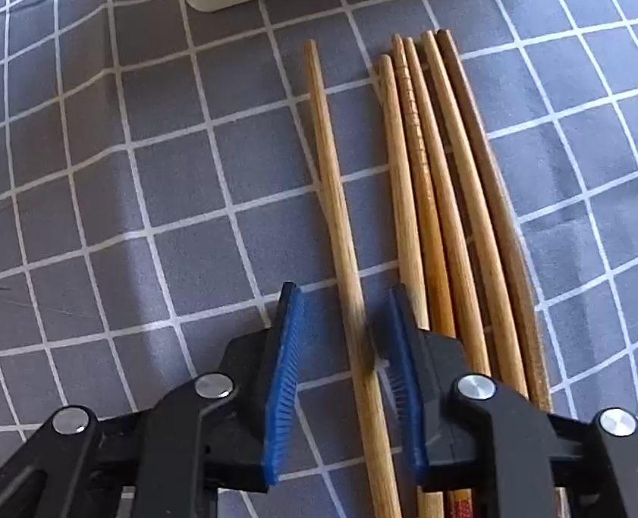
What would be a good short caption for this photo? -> Gripper reaching for a wooden chopstick
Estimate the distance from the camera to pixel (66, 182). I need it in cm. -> Around 13.7cm.
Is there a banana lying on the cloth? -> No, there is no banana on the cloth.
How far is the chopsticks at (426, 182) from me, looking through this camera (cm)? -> Around 12.9cm.
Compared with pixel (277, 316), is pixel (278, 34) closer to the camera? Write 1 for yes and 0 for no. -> 0
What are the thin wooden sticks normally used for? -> Picking up food
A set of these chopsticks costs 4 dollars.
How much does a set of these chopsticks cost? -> A set of these chopsticks costs 4 dollars.
